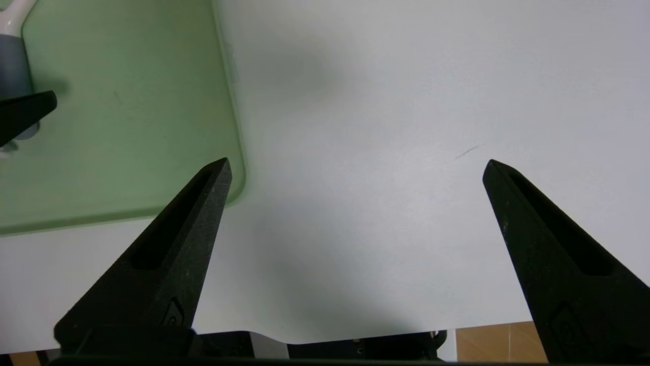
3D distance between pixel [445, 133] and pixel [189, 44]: 0.237 m.
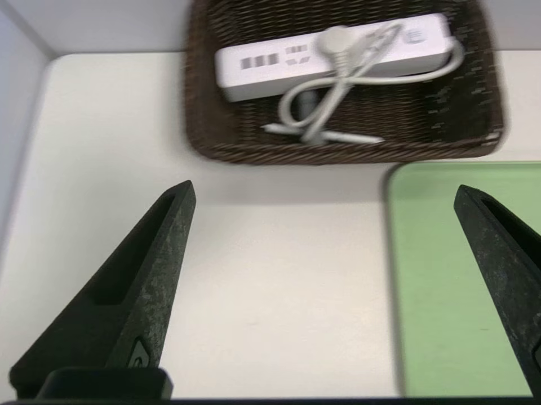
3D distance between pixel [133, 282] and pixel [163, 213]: 0.028 m.
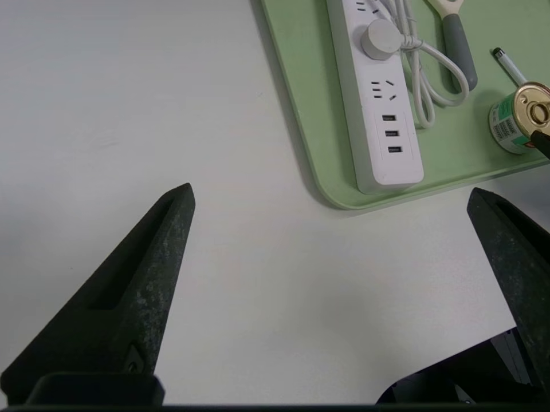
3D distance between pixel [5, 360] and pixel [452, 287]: 0.335 m.
